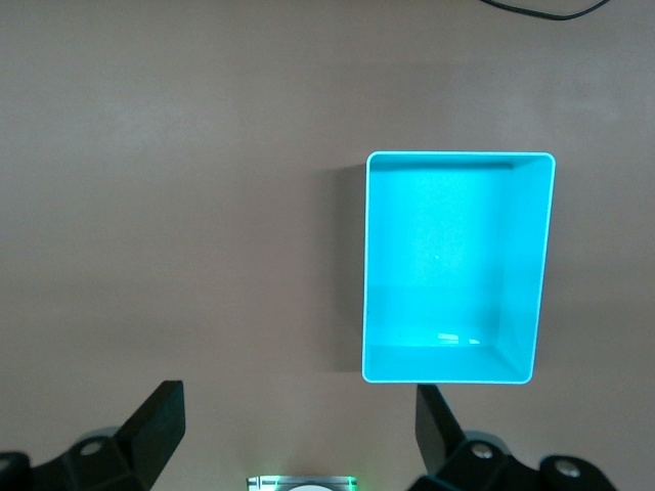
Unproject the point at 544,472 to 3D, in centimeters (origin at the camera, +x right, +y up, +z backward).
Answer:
(5.3, -5.5, -9.6)

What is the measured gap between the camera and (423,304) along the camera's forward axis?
24.51 inches

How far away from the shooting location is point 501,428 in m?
0.656

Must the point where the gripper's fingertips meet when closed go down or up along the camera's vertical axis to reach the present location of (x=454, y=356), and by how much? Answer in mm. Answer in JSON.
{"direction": "down", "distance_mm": 107}

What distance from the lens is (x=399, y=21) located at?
548mm

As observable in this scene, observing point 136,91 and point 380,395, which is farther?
point 380,395

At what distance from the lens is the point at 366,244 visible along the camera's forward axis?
1.800 ft

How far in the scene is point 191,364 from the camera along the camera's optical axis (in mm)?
645

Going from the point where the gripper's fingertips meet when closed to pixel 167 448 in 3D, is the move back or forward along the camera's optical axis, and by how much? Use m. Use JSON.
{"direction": "back", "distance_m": 0.030}

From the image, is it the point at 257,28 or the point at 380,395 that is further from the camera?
the point at 380,395

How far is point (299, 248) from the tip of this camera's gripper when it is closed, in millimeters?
449

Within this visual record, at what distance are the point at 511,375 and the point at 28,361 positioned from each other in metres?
0.757

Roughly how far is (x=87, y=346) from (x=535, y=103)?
788 mm

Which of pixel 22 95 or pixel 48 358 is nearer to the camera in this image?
pixel 22 95

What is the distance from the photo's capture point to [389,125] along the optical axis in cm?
57.3

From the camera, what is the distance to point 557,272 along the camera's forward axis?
0.607 meters

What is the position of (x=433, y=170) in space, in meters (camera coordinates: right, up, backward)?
(0.152, 0.113, -0.584)

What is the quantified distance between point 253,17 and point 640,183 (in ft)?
2.004

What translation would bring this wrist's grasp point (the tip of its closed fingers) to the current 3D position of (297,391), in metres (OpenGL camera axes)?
(-0.043, -0.178, -0.487)

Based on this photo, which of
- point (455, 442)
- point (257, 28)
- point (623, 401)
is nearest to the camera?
point (455, 442)

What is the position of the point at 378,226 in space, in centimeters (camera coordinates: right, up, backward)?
(7.2, 3.1, -59.9)

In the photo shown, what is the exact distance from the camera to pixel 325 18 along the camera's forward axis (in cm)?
54.9

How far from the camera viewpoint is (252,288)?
62.1 cm

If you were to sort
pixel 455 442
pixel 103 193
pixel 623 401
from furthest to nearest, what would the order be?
pixel 623 401 → pixel 103 193 → pixel 455 442

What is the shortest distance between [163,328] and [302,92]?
0.427 metres

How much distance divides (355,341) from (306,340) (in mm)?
79

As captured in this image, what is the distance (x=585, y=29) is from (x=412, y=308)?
0.466 meters
